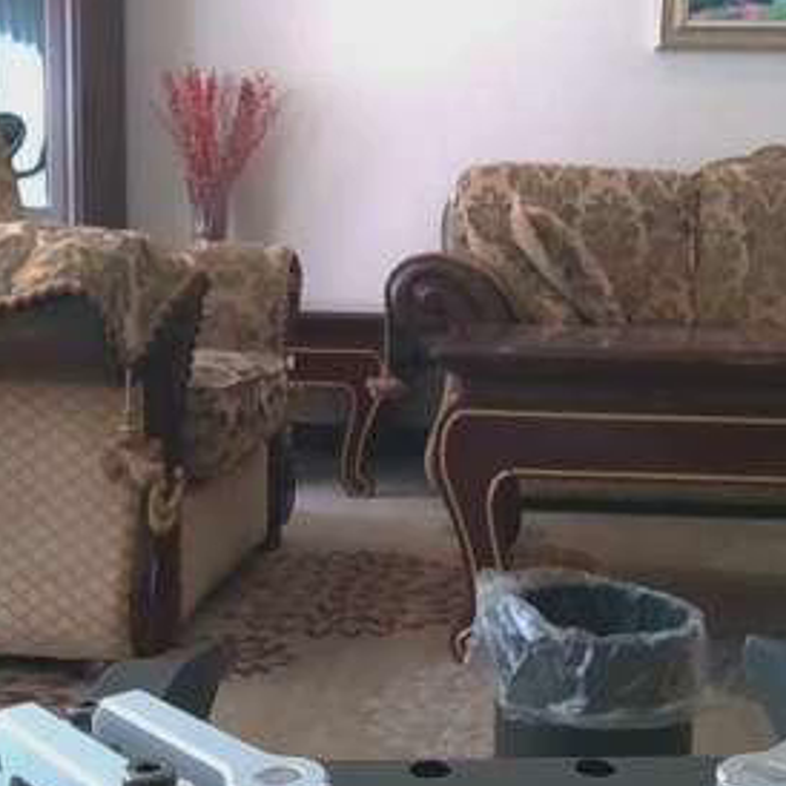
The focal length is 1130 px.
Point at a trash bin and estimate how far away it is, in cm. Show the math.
Location: (592, 658)
Edges: (489, 664), (704, 664)
Span in the image = 704 - 489 = 215 px
Physical span ~ 21.1 cm
Depth = focal length * physical span / span in the image = 1130 * 21.1 / 215 = 110.9 cm
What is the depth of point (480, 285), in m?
2.76
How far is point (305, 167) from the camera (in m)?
3.61
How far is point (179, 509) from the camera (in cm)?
164.2
